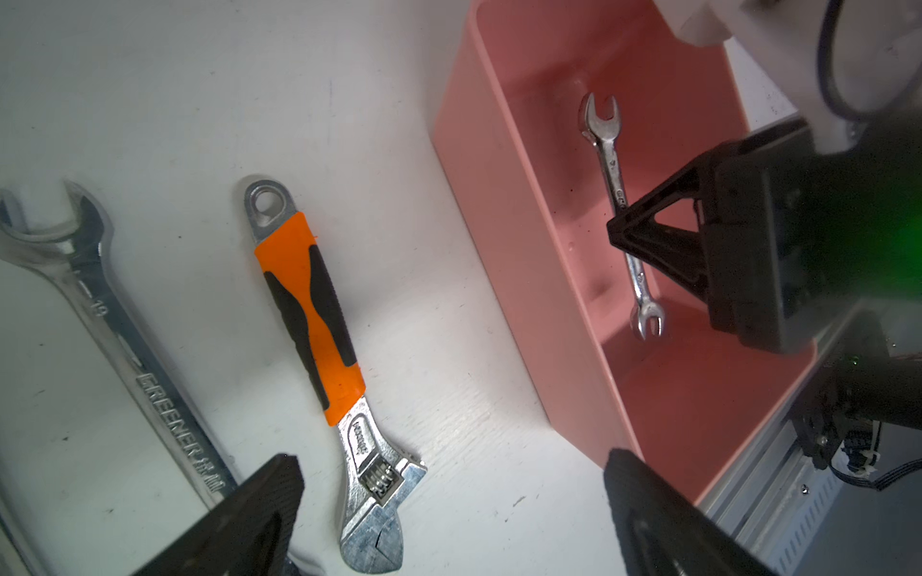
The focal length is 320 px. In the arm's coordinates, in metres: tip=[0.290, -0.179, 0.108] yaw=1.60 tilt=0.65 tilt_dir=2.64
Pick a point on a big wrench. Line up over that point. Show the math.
Big wrench: pixel (385, 473)
Where the gripper would land: (395, 391)
Offset right in the picture ≈ -0.006 m
Offset up in the picture ≈ -0.038 m
Picture right, in the arm's axes = (cos(yaw), sin(yaw)) = (cos(1.60), sin(1.60)) = (-0.029, 1.000)
Picture up, in the arm's axes = (-sin(yaw), cos(yaw)) = (-1.000, -0.029)
Move = offset right × picture right + offset up × picture up = -0.006 × (-0.029, 1.000) + (-0.038) × (-1.000, -0.029) = (0.038, -0.005) m
Goal = tip + move = (0.290, -0.179) + (0.038, -0.005) = (0.328, -0.184) m
Length of the move = √(0.038² + (-0.005)²) = 0.038 m
Already lined up (within 0.02 m)? 0.038 ≥ 0.02, so no
